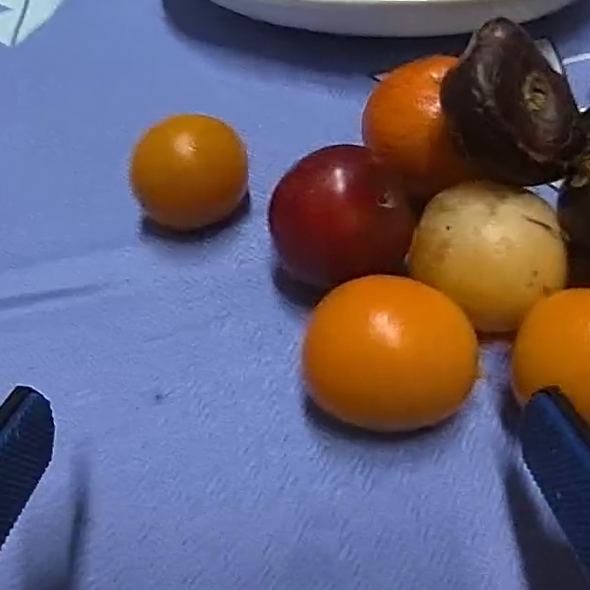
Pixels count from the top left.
**Question:** which way does the red fruit near (341, 220) move in the image to get to the small orange fruit near (388, 346), up or down?
**Answer:** down

**Question:** Is the small orange fruit near (388, 346) less than 8 cm in width? Write 1 for yes and 0 for no.
**Answer:** 1

**Question:** With the wrist camera held in place, toward which side should the small orange fruit near (388, 346) be moved to centre it horizontally in the image?
**Answer:** left

